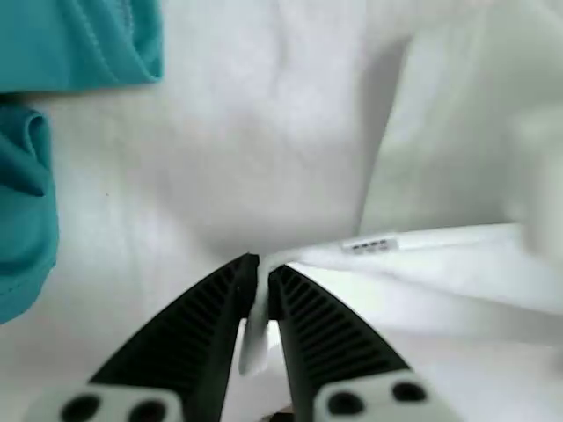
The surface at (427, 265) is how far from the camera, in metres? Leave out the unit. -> 0.155
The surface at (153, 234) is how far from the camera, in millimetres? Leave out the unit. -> 164
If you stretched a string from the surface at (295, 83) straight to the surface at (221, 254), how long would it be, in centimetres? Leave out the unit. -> 7.6
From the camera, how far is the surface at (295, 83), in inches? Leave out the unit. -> 5.5
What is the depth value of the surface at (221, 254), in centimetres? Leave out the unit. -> 16.8
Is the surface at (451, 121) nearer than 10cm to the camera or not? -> No
